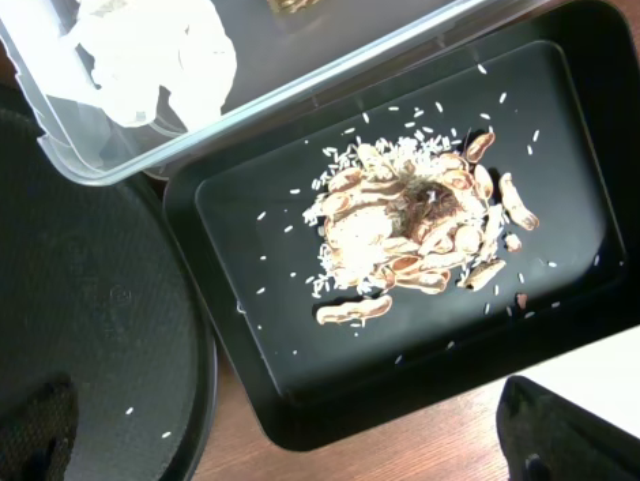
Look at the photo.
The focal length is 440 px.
end effector line-up move for the napkin at (x=147, y=52): Left: 7.9cm, up: 6.1cm.
the black tray at (x=616, y=153) lateral side relative to the gripper: Right.
the black tray at (x=616, y=153) height off gripper centerline, wrist view: Up: 0.4cm.
